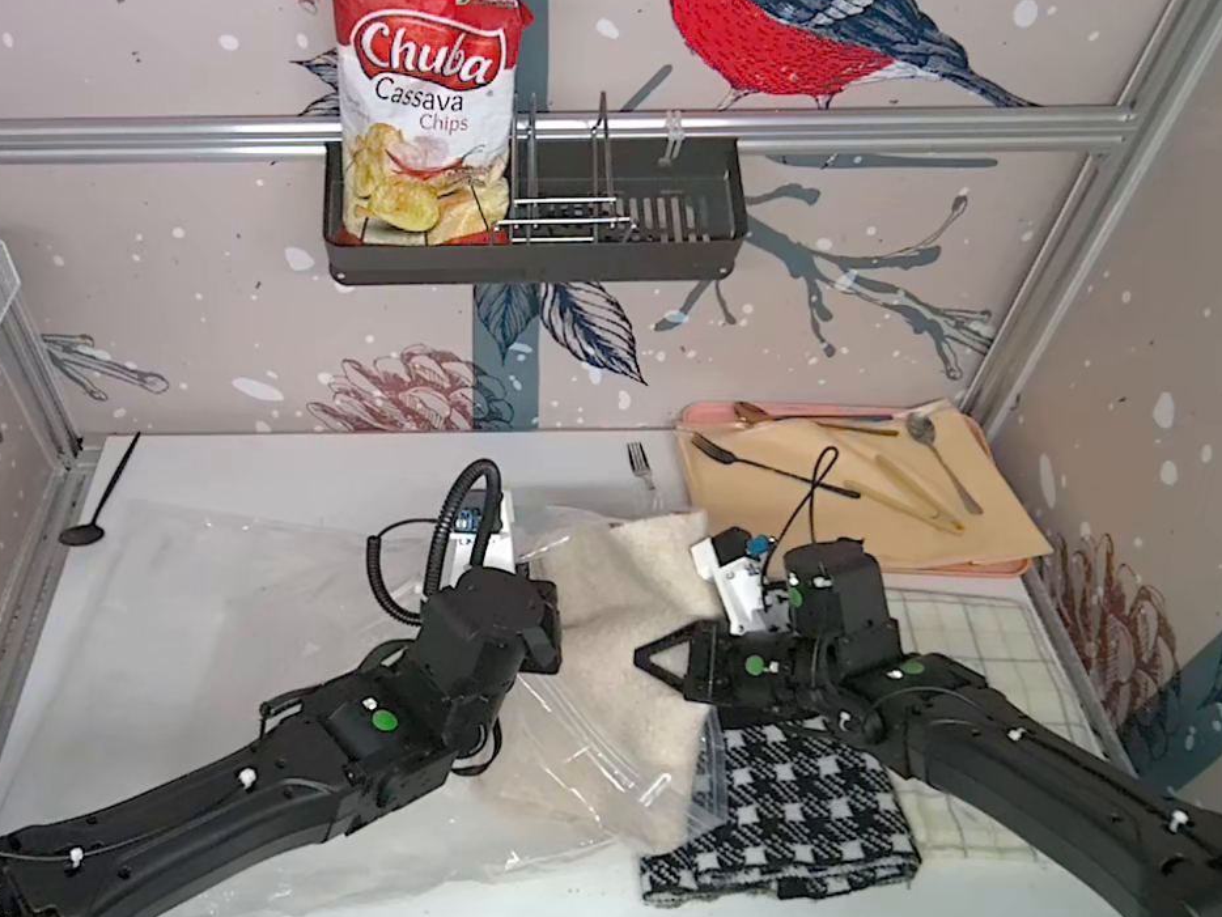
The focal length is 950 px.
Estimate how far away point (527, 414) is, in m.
1.27
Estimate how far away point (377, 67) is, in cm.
81.9
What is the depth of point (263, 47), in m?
0.92
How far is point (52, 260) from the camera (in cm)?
109.8
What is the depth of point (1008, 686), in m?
0.94
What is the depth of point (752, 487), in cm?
117.5
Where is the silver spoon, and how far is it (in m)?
(923, 428), 1.218 m
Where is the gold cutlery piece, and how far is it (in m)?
(898, 475), 1.185 m
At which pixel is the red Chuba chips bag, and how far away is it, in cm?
(425, 43), 79.5 cm
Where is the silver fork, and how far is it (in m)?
(639, 462), 1.212 m
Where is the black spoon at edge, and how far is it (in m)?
(90, 534), 1.134 m
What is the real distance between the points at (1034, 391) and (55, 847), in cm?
119.9
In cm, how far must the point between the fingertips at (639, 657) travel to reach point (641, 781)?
12.9
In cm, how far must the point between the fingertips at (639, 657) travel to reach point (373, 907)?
31.7
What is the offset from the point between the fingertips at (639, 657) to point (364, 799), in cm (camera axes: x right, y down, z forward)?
-21.2, 3.6, -30.5
